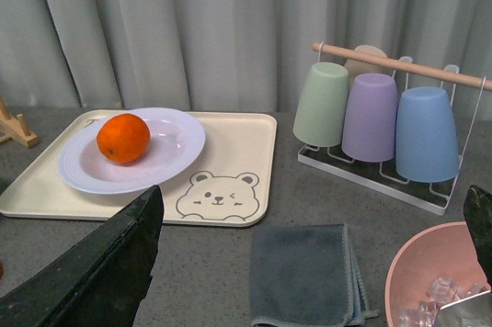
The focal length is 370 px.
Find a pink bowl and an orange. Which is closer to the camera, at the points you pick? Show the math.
Pink bowl: at (428, 255), depth ≈ 34.9 cm
Orange: at (123, 138), depth ≈ 55.4 cm
Comparison: 34.9 < 55.4
Closer to the camera: pink bowl
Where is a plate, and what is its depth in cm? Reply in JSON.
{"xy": [178, 136], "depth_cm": 64.8}
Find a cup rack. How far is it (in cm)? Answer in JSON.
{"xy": [381, 177], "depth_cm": 54.7}
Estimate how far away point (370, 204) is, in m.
0.515
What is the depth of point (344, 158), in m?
0.585
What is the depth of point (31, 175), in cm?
57.5
